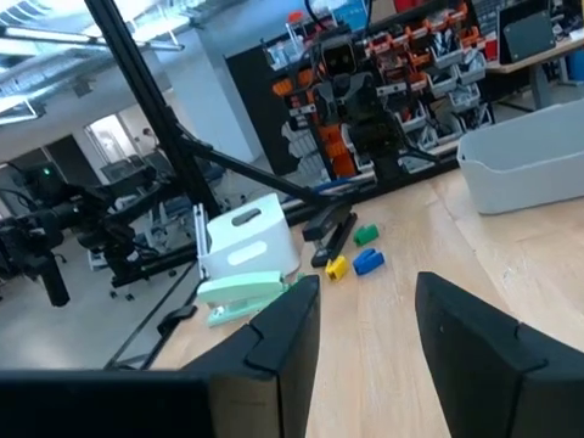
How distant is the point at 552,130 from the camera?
1.699 feet

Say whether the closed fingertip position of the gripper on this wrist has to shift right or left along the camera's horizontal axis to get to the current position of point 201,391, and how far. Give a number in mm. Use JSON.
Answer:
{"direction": "left", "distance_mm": 29}

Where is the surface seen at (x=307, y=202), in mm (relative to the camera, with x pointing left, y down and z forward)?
(-32, -32, 765)

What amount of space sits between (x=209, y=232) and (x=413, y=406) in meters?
0.494

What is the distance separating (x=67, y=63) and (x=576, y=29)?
474.0 centimetres

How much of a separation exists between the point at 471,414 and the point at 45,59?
541.6 centimetres

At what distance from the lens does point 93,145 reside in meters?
4.599

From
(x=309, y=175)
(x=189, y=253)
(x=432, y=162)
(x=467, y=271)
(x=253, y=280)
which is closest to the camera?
(x=467, y=271)

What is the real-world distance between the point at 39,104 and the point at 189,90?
1607mm

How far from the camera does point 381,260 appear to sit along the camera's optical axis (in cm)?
49.4

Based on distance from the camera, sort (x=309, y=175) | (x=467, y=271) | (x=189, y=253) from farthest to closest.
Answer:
(x=309, y=175) > (x=189, y=253) > (x=467, y=271)

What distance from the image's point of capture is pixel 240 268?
1.865 ft

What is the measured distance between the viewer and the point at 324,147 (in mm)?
2690

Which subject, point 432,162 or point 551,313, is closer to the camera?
point 551,313

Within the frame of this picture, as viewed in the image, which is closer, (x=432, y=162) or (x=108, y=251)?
(x=432, y=162)

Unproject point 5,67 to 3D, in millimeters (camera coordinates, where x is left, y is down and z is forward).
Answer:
(2999, -1596, 4443)

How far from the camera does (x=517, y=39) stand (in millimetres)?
1923

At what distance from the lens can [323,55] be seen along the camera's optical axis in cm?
56.4

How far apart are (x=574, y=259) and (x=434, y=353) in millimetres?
346

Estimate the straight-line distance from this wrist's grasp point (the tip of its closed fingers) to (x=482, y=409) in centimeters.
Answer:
4.5

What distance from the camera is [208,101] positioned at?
483.8 centimetres

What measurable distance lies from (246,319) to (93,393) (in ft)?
1.628

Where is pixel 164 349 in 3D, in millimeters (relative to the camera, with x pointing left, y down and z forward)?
(166, 173, 537)

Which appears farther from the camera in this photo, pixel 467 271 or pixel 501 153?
pixel 501 153

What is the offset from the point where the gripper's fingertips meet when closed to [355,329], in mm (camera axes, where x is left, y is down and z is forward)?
(-45, 93, 291)

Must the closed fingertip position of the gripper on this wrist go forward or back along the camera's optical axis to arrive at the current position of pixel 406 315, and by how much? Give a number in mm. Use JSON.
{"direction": "forward", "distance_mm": 275}

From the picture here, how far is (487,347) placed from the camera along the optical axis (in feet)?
0.210
